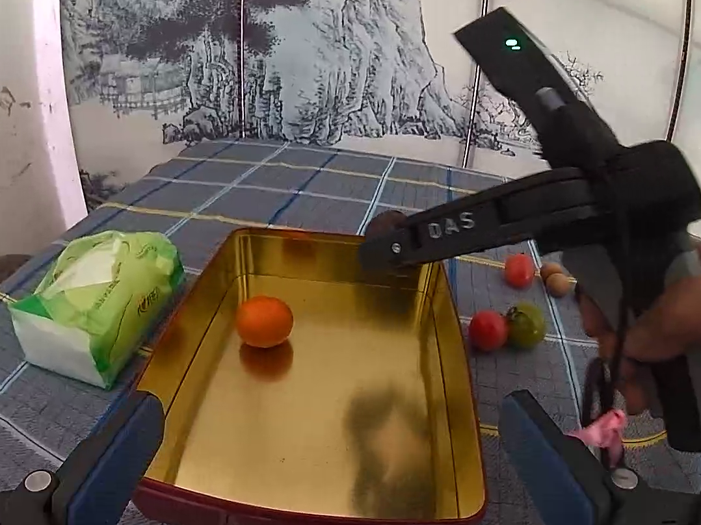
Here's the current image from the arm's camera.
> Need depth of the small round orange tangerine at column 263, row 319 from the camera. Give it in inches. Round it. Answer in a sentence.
The small round orange tangerine at column 263, row 319 is at a depth of 10 in.
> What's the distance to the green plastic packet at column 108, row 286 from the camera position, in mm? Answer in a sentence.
Looking through the camera, the green plastic packet at column 108, row 286 is about 240 mm away.
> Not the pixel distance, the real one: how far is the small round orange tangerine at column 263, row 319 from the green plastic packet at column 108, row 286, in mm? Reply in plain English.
Straight-line distance, the small round orange tangerine at column 263, row 319 to the green plastic packet at column 108, row 286: 110 mm.
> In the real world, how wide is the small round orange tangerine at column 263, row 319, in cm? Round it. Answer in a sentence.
Width-wise, the small round orange tangerine at column 263, row 319 comes in at 4 cm.
